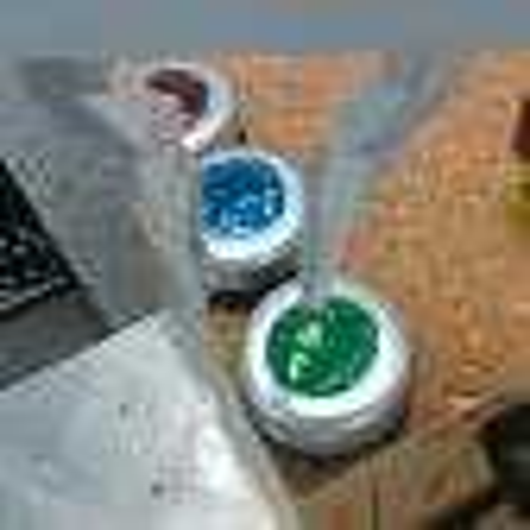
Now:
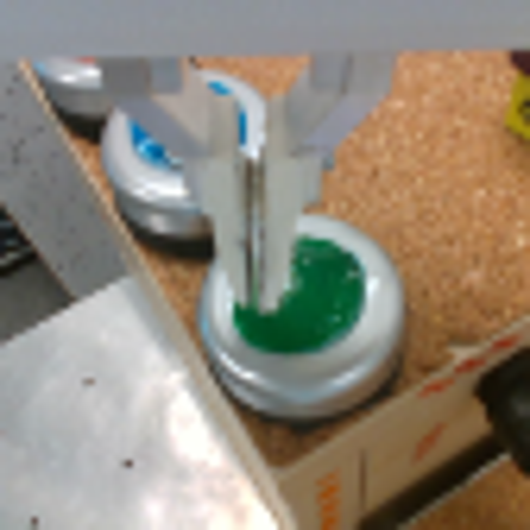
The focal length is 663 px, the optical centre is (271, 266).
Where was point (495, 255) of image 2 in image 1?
[495, 318]
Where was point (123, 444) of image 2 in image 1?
[153, 471]
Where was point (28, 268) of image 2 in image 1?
[70, 294]
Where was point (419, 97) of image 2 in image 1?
[438, 173]
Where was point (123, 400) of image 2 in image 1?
[155, 429]
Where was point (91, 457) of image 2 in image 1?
[123, 482]
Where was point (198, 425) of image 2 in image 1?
[226, 457]
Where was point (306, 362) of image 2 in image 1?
[325, 405]
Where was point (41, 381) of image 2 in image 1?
[80, 407]
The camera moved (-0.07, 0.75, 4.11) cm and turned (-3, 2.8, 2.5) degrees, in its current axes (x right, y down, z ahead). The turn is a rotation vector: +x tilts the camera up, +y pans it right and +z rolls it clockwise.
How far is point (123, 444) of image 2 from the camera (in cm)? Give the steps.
Match in image 1: (153, 471)
Lens distortion: small
Without the rotation = (153, 471) rotated by (3, -2.8, -2.5) degrees = (130, 441)
Shift in x = 130 - 123 = 7 px, too small to triangulate
Depth by eye ≈ 67.7 cm
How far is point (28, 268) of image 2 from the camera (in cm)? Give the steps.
Match in image 1: (70, 294)
Lens distortion: small
Without the rotation = (70, 294) rotated by (3, -2.8, -2.5) degrees = (35, 269)
Shift in x = 35 - 28 = 7 px, too small to triangulate
Depth by eye ≈ 174.1 cm
